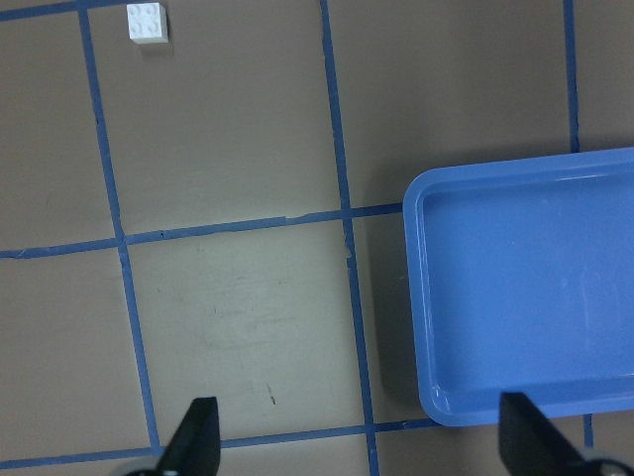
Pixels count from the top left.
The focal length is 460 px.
The lateral shift required before the jaws line up with the tray at [520, 245] is 19.6 cm to the right.
For the fingertips to be even with the tray at [520, 245], the arm must advance 32.7 cm.
Judging by the wrist camera, the tool tip reaches alignment with the tray at [520, 245] by moving up.
